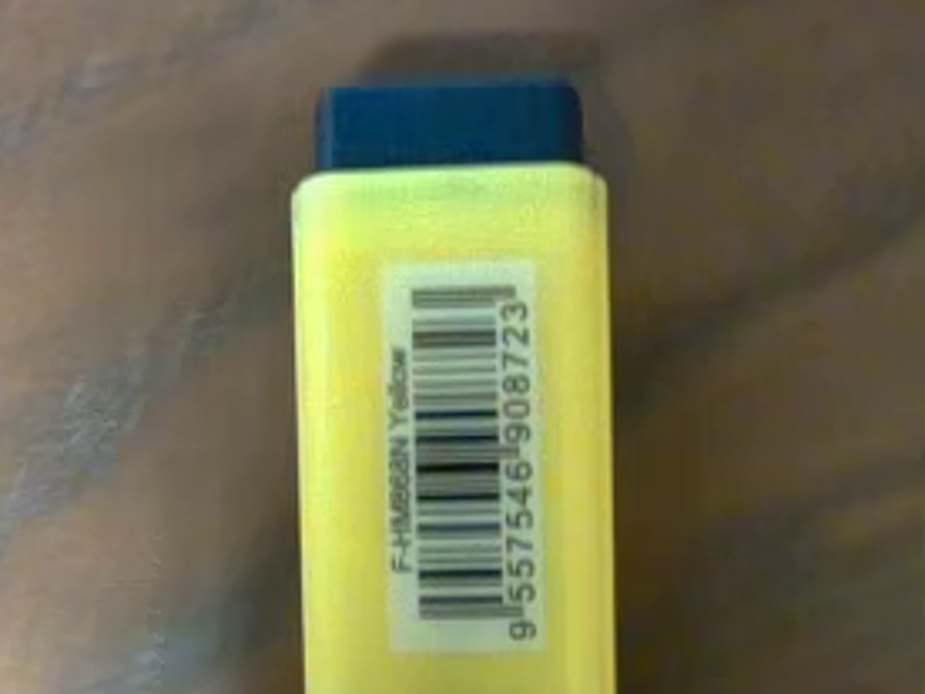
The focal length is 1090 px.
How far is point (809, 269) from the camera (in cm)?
9.5
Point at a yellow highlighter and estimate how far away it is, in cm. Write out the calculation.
Pixel: (450, 310)
Edges: (307, 583), (612, 578)
Apparent size = sqrt((612 - 307)^2 + (583 - 578)^2) = 305 px
True size: about 2.2 cm
Distance from the camera = focal length * true size / apparent size = 1090 * 2.2 / 305 = 7.9 cm
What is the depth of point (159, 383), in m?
0.100
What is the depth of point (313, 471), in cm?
7.9
